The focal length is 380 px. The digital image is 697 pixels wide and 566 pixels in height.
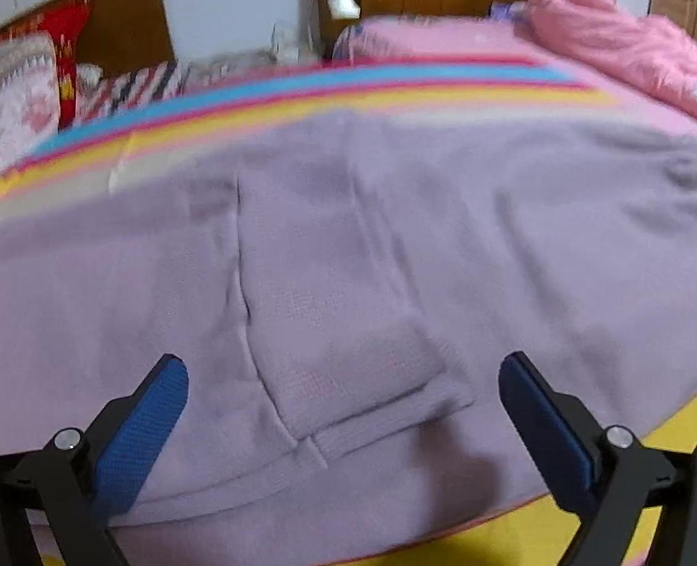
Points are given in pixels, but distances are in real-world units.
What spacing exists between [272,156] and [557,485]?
0.762ft

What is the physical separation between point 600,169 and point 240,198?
0.265 metres

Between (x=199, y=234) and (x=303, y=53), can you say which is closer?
(x=199, y=234)

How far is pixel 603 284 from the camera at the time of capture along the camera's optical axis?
0.170m

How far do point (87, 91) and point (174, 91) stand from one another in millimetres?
380

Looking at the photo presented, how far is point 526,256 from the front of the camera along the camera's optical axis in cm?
18.4

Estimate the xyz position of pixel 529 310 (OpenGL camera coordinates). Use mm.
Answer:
(82, -14, -161)

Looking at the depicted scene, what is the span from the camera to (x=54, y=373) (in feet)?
0.440

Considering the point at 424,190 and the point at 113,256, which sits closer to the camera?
the point at 113,256

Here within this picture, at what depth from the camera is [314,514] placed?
4.29 inches

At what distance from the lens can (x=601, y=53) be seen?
2.536 feet

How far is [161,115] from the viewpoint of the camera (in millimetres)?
382

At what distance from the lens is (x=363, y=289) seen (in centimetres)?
15.0

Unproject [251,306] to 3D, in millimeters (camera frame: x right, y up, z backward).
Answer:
(-38, -10, -149)

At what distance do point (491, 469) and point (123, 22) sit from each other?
1665 millimetres

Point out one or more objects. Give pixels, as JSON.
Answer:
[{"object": "pink quilt", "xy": [688, 90]}]

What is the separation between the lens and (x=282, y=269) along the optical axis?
15.9cm
